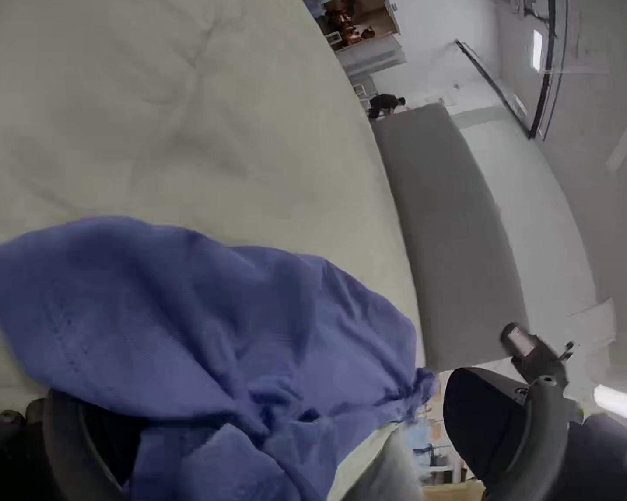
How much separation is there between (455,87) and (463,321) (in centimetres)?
904.7

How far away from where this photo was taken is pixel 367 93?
574.9 centimetres

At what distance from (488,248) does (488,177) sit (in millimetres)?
7077

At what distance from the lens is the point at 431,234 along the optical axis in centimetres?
105.6

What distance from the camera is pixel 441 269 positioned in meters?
0.99

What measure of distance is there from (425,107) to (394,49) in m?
5.56

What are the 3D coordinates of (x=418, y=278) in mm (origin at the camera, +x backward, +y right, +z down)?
(-1031, 463, 122)

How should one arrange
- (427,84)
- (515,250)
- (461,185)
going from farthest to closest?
(427,84)
(515,250)
(461,185)

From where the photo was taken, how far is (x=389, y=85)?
21.726 ft

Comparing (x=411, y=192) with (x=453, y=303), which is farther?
(x=411, y=192)

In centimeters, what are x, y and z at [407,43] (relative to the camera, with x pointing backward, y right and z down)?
(-517.1, 273.6, -588.3)

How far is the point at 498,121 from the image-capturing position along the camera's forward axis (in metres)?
6.15

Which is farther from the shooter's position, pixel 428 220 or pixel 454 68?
pixel 454 68

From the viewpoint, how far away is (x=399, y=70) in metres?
6.09

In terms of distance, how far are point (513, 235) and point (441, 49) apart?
5808mm

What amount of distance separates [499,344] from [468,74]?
913.0 centimetres

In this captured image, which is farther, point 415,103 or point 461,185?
point 415,103

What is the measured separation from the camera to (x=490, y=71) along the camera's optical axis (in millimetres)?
5251

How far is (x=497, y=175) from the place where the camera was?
588.3cm

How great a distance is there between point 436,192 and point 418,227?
0.21 meters

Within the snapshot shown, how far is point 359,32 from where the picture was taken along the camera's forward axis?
17.619 ft

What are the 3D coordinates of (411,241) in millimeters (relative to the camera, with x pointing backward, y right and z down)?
(-1098, 455, -41)

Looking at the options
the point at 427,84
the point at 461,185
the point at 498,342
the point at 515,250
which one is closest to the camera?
the point at 498,342
